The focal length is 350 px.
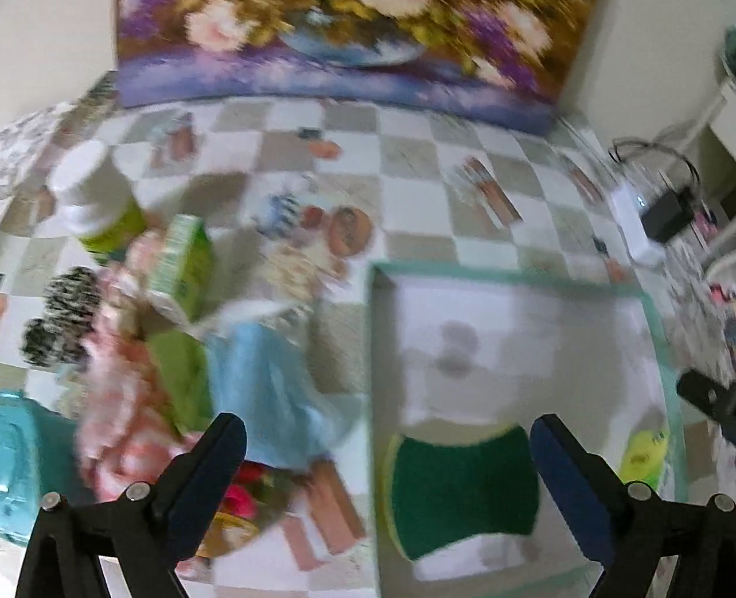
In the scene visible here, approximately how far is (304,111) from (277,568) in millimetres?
431

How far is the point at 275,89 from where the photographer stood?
0.37m

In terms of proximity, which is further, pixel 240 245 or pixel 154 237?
pixel 240 245

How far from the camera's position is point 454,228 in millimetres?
305

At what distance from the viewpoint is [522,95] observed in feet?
1.24

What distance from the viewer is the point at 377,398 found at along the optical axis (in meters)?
0.22

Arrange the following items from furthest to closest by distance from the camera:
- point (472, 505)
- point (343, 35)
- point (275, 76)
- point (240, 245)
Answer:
1. point (275, 76)
2. point (343, 35)
3. point (240, 245)
4. point (472, 505)

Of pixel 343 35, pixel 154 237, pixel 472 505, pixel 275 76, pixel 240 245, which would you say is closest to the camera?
pixel 472 505

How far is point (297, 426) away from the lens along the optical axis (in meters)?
0.18

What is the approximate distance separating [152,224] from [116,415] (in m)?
0.16

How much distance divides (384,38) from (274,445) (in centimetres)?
41.7

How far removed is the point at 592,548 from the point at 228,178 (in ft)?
1.16

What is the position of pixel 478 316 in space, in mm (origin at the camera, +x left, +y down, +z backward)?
(-85, 13, -264)

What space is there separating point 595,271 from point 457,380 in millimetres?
214

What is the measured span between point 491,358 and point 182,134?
0.39 metres

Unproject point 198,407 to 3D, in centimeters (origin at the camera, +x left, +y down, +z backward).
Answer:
(9.8, 6.1, -17.8)

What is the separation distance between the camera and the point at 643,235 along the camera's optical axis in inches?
13.08

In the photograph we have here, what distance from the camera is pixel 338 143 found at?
1.113 feet

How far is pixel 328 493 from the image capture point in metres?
0.20

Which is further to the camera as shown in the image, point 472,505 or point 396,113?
point 396,113

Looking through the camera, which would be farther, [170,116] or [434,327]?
[170,116]

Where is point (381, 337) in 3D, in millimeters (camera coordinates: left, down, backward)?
(-10, 27, -244)

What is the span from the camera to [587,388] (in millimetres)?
249
